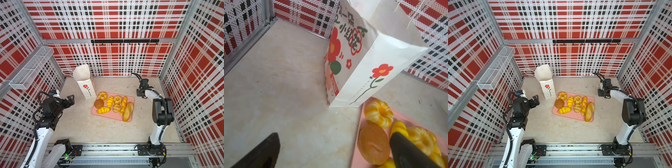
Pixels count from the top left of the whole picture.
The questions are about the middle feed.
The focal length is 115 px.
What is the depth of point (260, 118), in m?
0.282
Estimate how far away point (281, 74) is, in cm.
36.8
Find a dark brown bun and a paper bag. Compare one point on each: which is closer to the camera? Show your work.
Dark brown bun: at (373, 144), depth ≈ 30.1 cm
Paper bag: at (373, 52), depth ≈ 18.9 cm
Comparison: 18.9 < 30.1
Answer: paper bag
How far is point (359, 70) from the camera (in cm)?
22.7
